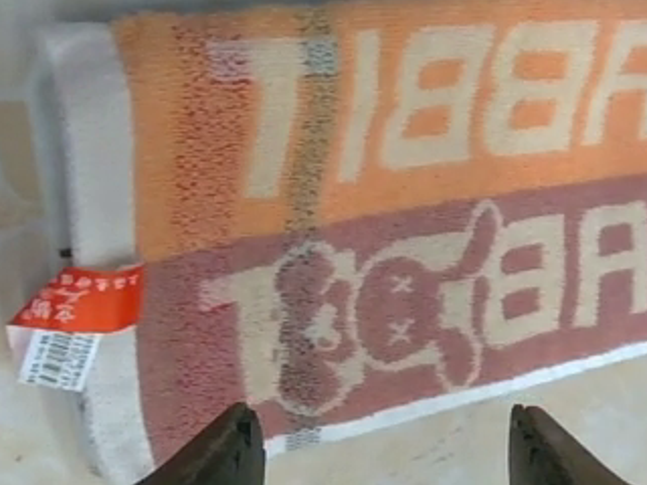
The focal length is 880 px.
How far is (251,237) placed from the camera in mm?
238

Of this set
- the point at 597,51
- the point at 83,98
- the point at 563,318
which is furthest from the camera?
the point at 563,318

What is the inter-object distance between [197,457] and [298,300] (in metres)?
0.139

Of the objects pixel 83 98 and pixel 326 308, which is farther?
pixel 326 308

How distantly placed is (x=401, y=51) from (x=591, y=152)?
0.085 m

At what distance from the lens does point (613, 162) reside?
29.7 centimetres

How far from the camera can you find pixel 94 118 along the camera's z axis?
203mm

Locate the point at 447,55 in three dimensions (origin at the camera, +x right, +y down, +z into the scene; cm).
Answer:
(3.6, -5.3, 25.5)

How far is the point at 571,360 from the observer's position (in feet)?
1.012

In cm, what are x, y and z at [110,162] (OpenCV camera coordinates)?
(-4.9, -1.8, 20.7)

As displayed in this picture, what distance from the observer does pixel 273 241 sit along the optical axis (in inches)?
9.55

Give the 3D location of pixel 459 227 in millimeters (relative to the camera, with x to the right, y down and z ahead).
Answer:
(43, -4, 275)

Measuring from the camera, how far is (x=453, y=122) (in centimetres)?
26.4

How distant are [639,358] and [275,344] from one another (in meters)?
0.158

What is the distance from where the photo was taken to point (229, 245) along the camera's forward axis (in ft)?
0.770

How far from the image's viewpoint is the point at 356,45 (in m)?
0.238

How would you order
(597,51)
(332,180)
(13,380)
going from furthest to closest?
1. (597,51)
2. (332,180)
3. (13,380)

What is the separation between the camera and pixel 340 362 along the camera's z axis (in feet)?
0.870

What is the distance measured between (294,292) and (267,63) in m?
0.066

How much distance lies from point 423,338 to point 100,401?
10.4cm

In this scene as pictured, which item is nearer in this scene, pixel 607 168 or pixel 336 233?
pixel 336 233

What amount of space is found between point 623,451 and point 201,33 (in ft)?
0.764

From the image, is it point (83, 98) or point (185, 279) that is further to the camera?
point (185, 279)
